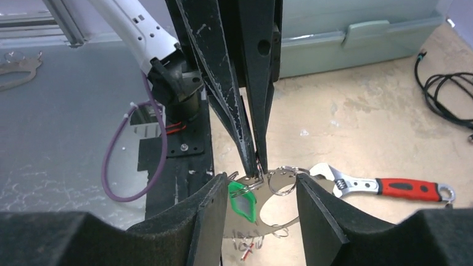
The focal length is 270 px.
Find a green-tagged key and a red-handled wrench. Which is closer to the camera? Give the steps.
Green-tagged key: at (243, 202), depth: about 19.8 cm
Red-handled wrench: at (401, 187), depth: about 45.0 cm
Depths: 19.8 < 45.0
Closer to the camera: green-tagged key
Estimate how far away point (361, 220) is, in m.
0.075
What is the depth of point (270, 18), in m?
0.151
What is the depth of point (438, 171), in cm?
49.2
